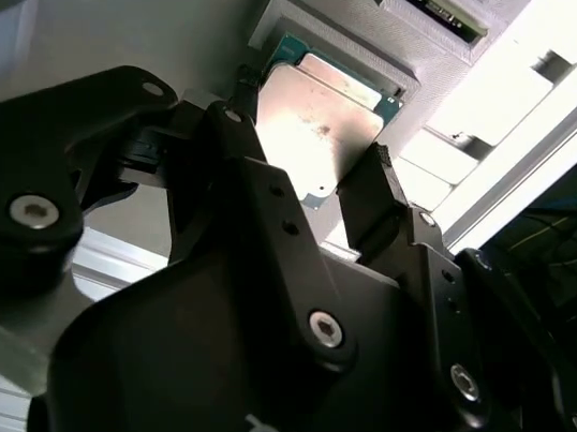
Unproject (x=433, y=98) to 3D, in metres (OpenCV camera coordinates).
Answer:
(0.054, -0.044, 0.158)

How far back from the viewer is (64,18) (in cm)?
13.9

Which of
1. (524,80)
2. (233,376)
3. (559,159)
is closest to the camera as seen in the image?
(233,376)

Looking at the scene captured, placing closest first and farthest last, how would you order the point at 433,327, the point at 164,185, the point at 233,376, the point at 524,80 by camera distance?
the point at 233,376
the point at 433,327
the point at 164,185
the point at 524,80

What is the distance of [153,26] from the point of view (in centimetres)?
14.1

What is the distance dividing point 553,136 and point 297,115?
11.3 centimetres

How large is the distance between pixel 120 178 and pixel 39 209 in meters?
0.041

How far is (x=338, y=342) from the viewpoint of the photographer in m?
0.068

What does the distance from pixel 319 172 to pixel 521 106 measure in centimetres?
8.7

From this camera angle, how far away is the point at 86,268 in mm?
225

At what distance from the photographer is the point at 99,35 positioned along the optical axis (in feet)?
0.467

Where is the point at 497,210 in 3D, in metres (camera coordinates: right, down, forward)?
(0.098, -0.003, 0.201)

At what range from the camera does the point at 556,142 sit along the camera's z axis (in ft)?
0.590

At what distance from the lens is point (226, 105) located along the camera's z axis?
0.116 meters

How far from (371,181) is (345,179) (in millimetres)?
16

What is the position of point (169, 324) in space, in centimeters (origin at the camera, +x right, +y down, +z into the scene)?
(-1.8, 1.7, 6.5)

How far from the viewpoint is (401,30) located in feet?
0.467

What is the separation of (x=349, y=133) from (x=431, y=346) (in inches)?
3.43

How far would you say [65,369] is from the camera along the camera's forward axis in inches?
2.18

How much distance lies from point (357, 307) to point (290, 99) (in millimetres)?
79

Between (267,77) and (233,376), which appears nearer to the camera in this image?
(233,376)

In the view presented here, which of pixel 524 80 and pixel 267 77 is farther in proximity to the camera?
pixel 524 80

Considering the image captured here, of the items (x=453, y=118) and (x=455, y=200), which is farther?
(x=455, y=200)
